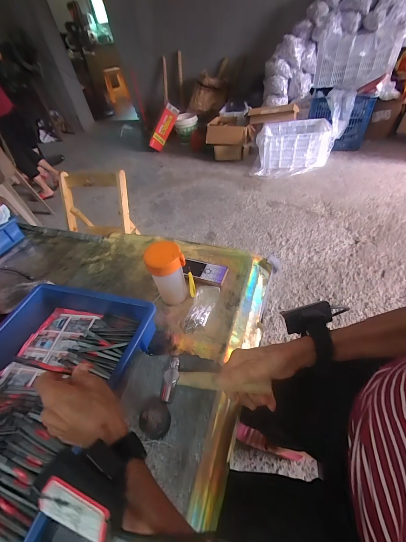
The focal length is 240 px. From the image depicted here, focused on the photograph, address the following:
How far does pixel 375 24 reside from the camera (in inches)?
63.99

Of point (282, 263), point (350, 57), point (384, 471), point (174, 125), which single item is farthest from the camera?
point (174, 125)

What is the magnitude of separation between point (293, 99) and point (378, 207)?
126.8cm

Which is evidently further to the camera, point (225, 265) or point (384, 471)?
point (225, 265)

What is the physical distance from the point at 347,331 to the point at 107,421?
0.304 metres

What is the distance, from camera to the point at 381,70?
180.0cm

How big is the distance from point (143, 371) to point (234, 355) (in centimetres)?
14.7

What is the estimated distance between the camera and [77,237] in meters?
0.733

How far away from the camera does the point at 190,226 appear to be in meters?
1.642

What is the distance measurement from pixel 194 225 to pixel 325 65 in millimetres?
1634

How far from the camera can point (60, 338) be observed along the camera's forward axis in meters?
0.495

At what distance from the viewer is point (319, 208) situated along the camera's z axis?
5.206 feet

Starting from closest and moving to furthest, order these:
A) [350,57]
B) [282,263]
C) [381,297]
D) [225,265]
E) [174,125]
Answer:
[225,265] → [381,297] → [282,263] → [350,57] → [174,125]

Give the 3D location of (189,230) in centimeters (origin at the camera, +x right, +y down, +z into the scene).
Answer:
(-8.9, -27.1, 162.8)

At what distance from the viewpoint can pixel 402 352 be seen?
0.992 feet

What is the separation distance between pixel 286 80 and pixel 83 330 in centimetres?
241.3

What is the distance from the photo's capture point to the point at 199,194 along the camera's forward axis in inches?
73.60

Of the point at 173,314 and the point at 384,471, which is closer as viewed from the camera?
the point at 384,471

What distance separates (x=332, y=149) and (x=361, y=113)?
295 millimetres

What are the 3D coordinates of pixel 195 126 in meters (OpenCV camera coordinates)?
(-0.076, -1.452, 2.419)

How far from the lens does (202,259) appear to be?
61.7 centimetres

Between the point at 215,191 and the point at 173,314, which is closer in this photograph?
the point at 173,314

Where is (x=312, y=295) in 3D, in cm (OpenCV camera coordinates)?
(51.5, 11.5, 113.3)
